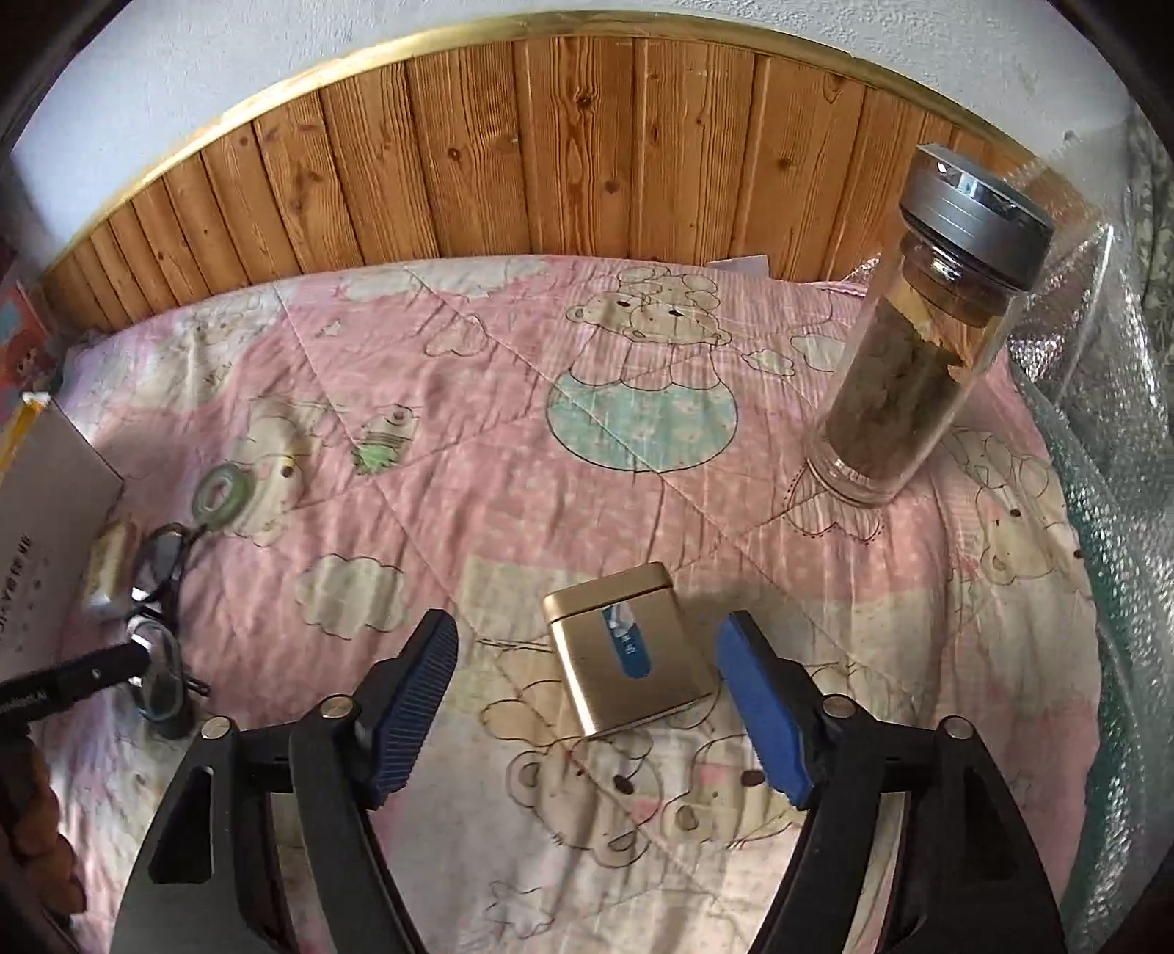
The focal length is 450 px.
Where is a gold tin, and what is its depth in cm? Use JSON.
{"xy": [624, 650], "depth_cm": 14.0}
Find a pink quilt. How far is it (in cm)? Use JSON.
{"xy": [470, 456], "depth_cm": 24.1}
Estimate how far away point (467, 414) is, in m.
0.259
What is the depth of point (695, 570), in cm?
20.2
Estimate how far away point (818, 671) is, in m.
0.171
